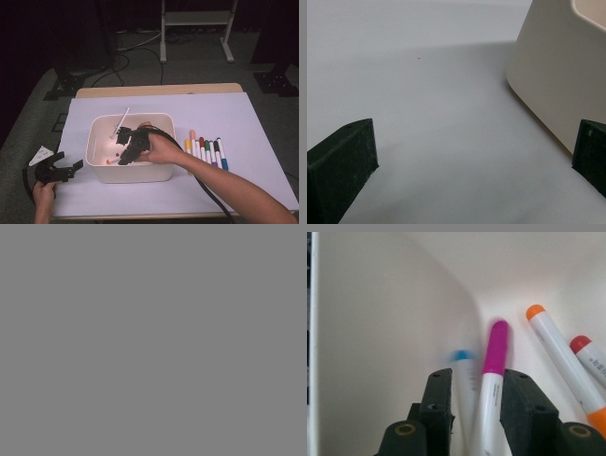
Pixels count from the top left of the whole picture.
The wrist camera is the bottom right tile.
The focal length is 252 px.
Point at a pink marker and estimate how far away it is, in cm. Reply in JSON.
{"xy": [490, 375], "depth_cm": 18.4}
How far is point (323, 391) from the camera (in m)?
0.070
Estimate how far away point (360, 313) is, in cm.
8.1
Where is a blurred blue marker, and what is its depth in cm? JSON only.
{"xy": [462, 364], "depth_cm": 18.8}
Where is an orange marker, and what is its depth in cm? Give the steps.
Location: (577, 388)
Edges: (576, 398), (594, 385)
Size in pixels = sqrt((594 - 576)^2 + (398 - 385)^2) = 22 px
Real size ≈ 1.4 cm
Depth = focal length * real size / size in pixels = 252 * 1.4 / 22 = 16.0 cm
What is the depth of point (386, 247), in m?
0.116
